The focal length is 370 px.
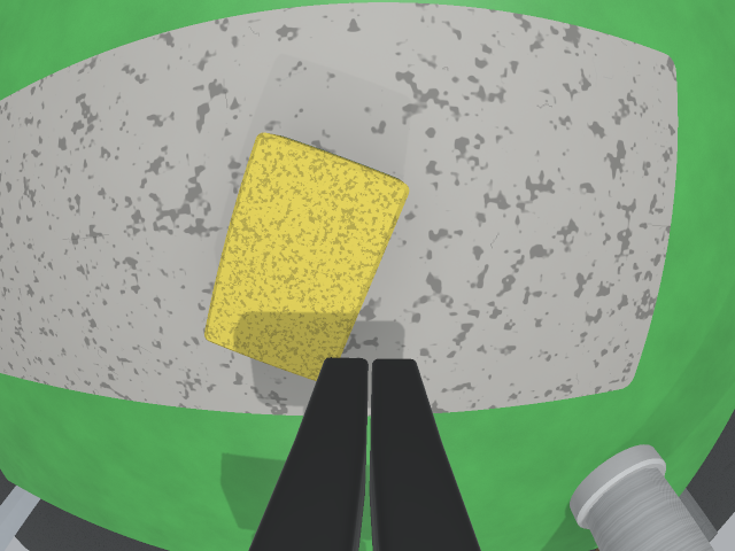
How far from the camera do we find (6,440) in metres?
0.229

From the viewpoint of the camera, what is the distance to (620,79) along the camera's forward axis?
0.133m

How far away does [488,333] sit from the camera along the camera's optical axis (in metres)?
0.177

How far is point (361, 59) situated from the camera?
0.444 feet

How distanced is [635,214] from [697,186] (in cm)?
5.7

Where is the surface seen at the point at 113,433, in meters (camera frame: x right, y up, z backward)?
(-0.188, -0.117, -0.207)

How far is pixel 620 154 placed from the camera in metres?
0.146

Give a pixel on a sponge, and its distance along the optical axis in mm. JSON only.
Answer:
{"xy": [300, 254], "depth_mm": 133}

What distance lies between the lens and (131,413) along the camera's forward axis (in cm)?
19.9

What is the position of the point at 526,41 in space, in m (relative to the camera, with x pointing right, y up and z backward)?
(0.072, 0.105, -0.130)

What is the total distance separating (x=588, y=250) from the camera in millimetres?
162

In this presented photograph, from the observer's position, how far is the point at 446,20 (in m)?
0.129

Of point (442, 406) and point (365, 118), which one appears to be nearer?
point (365, 118)

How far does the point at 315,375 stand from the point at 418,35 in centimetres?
15.3

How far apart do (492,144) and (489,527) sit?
0.282 metres

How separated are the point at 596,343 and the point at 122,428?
317mm

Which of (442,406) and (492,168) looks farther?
(442,406)

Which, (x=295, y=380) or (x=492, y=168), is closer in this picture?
(x=492, y=168)
